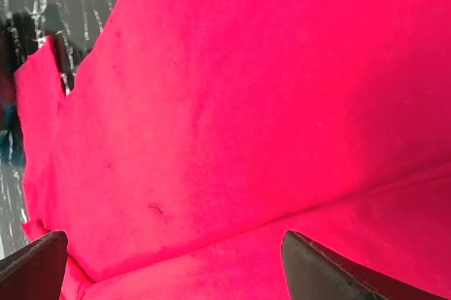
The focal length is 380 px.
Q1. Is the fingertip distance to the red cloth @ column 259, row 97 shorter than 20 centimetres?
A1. Yep

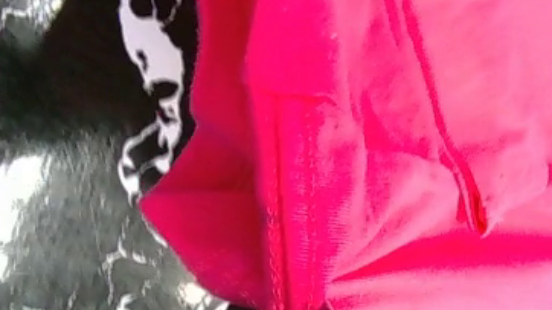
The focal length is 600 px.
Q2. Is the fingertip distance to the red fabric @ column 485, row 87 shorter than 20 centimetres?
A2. Yep

